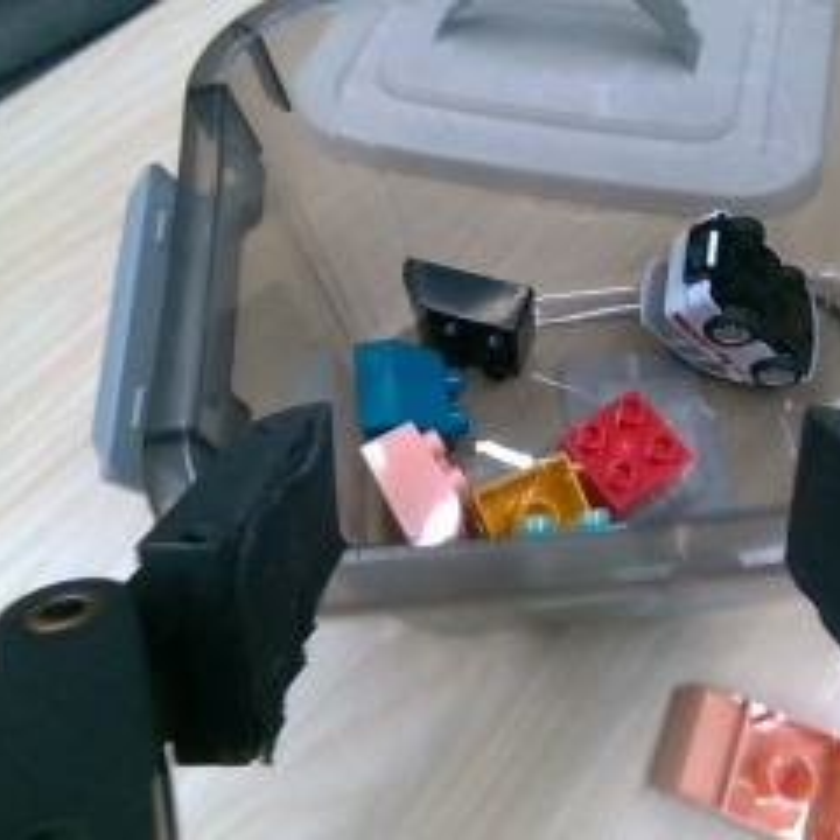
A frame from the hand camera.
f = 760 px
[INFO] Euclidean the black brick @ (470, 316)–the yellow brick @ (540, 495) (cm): 6.6
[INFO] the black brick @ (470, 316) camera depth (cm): 26.1
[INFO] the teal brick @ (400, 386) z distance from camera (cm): 25.3
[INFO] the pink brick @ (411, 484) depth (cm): 23.6
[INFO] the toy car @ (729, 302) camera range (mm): 239
